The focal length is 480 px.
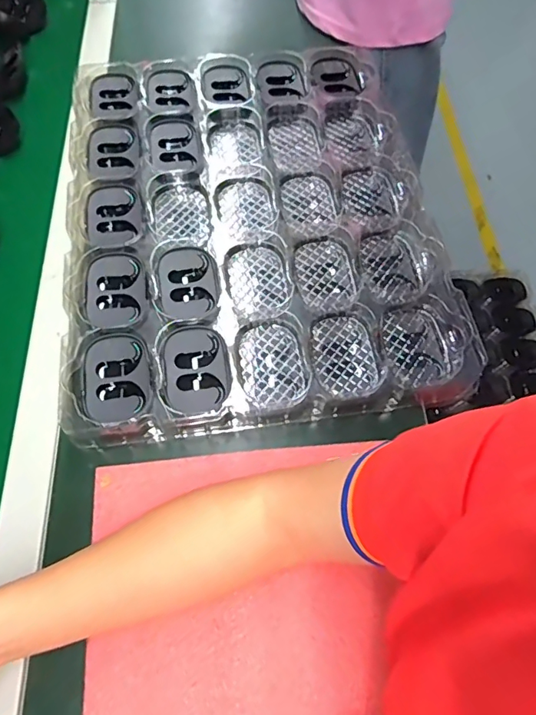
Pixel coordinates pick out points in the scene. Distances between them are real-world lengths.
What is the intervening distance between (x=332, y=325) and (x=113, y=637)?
1.078 feet

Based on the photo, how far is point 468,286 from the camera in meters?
0.979

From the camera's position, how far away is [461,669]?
0.252 meters

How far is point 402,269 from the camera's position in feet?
1.709

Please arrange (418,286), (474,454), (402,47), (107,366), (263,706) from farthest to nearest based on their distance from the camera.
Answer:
(402,47) > (418,286) > (107,366) > (263,706) > (474,454)

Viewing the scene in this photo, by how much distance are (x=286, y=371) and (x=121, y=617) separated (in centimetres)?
24.7

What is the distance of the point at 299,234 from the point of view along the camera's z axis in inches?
21.00

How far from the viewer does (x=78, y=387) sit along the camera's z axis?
1.430 ft

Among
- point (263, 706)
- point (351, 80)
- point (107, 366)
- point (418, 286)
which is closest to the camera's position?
point (263, 706)

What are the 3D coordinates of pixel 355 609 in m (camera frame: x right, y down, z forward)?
(0.070, 0.200, 0.384)

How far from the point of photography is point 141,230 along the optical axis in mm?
522

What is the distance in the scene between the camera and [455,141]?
1.567m

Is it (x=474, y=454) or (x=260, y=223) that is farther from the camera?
(x=260, y=223)

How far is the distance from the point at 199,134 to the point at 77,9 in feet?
1.565

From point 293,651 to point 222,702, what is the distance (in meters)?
0.063

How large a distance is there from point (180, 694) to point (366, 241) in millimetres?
449

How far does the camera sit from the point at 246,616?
384mm

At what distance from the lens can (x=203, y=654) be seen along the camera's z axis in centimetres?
37.3

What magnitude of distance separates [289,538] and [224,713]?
146 millimetres

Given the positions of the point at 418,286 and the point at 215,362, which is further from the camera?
the point at 418,286

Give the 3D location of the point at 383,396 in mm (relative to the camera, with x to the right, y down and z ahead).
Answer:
(105, 35, 440)

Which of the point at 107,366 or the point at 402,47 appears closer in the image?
the point at 107,366

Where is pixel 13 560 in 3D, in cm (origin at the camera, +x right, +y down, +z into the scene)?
(-21.2, 16.9, 40.3)
